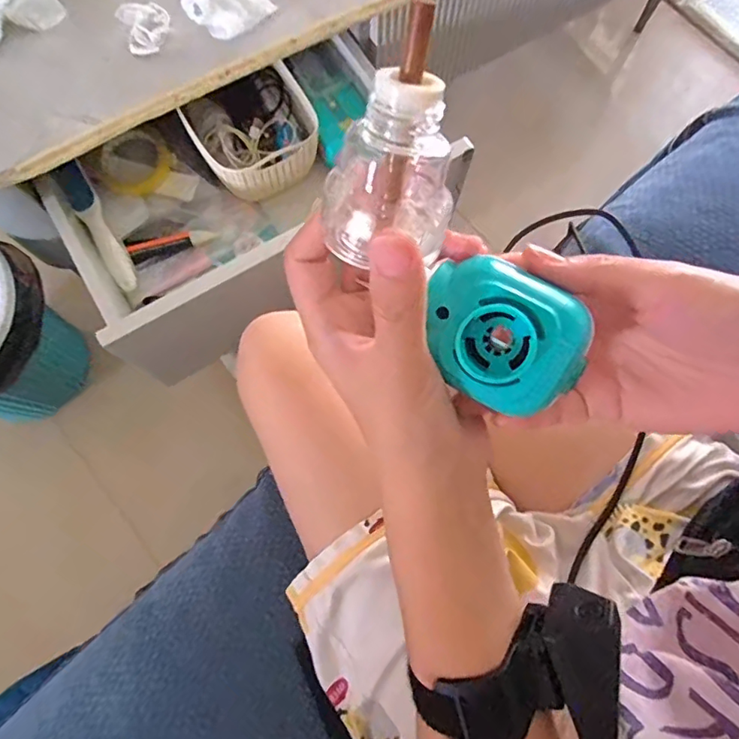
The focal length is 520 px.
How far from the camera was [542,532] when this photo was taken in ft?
1.337

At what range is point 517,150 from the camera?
3.693 feet

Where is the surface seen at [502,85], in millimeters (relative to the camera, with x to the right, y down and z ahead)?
(275, -587, 1081)

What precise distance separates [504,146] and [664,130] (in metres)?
0.406

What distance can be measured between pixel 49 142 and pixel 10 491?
137.2 centimetres

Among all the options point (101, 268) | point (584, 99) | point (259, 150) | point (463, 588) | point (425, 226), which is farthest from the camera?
point (584, 99)

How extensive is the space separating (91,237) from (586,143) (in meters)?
1.012

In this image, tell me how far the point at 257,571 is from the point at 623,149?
117.9 centimetres

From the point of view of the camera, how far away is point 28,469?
1.605 metres

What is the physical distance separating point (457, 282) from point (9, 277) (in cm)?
70.3

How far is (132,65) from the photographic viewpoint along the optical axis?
0.617m

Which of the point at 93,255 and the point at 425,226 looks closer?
the point at 425,226

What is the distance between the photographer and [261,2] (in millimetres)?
629

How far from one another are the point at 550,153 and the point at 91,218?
92.2 cm

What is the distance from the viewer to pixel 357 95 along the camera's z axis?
745mm

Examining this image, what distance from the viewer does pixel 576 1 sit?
926 mm

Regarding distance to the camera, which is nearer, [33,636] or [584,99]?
[584,99]

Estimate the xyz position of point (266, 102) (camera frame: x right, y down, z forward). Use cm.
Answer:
(-14.7, -38.2, 74.9)

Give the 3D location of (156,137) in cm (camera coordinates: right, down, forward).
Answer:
(-28.8, -31.4, 70.8)

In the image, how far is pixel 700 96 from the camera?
3.818ft

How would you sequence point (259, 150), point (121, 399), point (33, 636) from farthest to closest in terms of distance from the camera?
point (33, 636) → point (121, 399) → point (259, 150)

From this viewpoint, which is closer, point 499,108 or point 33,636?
point 499,108

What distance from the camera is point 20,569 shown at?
1.548 meters
